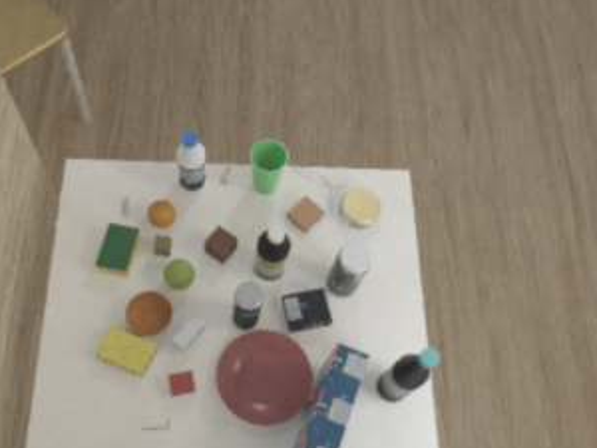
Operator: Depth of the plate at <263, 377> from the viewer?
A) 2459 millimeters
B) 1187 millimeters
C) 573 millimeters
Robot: B
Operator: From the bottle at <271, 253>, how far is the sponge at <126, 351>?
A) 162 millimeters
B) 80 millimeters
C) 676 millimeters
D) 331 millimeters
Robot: D
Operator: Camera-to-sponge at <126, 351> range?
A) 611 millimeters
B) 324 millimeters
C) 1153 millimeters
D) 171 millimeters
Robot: C
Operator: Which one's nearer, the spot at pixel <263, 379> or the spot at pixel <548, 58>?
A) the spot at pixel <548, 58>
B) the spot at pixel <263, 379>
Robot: B
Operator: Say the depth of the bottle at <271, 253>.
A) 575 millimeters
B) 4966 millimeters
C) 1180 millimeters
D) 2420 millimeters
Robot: C
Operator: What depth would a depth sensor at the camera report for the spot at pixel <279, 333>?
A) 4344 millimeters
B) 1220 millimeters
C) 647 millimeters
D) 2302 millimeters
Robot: B
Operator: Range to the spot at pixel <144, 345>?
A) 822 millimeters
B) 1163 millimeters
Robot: B
